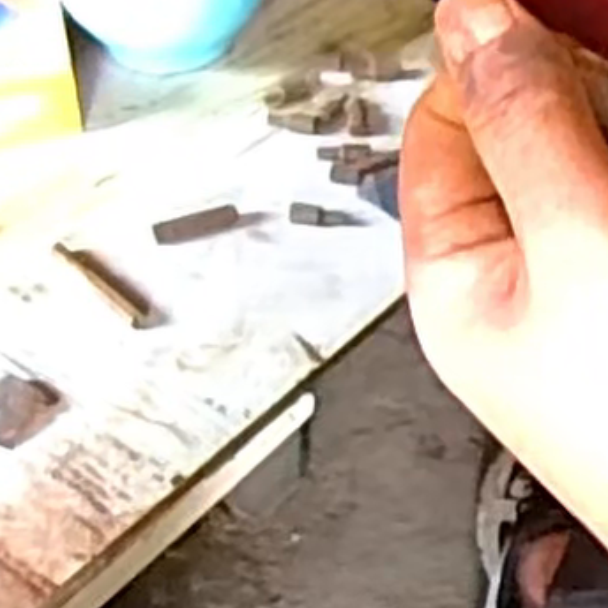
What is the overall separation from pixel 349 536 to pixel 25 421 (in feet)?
1.801

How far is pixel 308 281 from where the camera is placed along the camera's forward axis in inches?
25.22

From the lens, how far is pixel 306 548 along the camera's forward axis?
1066 millimetres

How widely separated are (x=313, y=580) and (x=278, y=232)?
0.462 metres

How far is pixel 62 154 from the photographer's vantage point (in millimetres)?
707

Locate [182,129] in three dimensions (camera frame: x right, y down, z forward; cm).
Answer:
(-7.0, -10.0, 73.0)

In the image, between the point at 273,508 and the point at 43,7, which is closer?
the point at 43,7

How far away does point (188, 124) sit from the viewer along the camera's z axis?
0.731m

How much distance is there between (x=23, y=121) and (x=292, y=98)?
15.5 cm

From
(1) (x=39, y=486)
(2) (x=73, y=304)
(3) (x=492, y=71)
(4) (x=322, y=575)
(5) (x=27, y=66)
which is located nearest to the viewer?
(3) (x=492, y=71)

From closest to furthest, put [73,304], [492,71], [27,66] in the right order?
[492,71] → [73,304] → [27,66]

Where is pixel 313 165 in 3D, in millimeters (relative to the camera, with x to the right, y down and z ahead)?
(5, -77, 702)

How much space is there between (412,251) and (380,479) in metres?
0.881

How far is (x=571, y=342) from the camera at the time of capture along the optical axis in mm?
204

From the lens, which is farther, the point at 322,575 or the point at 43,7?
the point at 322,575

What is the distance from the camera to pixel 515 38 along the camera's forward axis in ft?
0.744

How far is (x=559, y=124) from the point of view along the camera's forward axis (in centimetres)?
21.5

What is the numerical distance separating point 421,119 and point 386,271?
0.395 meters

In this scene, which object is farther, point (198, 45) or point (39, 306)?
point (198, 45)

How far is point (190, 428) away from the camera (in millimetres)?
574

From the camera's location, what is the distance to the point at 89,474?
0.556 meters

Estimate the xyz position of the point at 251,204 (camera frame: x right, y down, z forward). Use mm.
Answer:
(-28, -53, 679)
